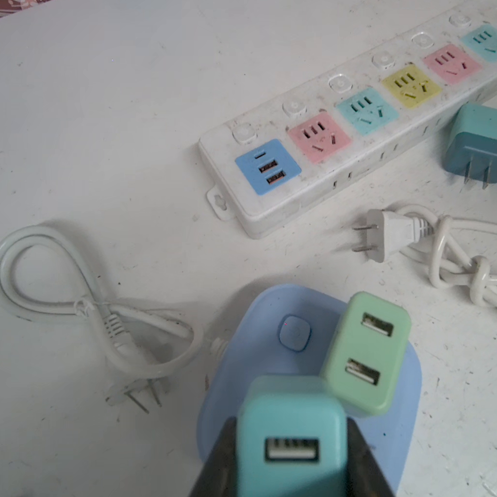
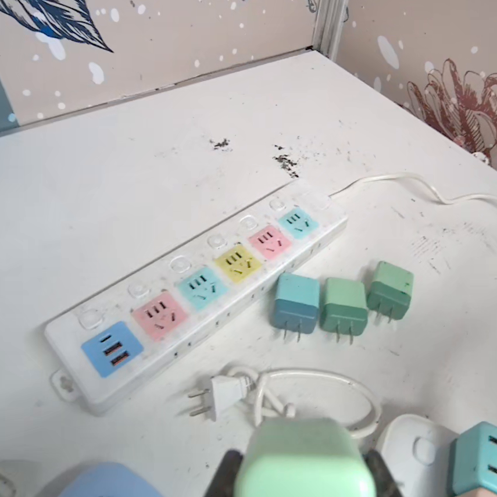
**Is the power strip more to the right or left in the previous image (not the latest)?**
right

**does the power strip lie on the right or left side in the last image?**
left

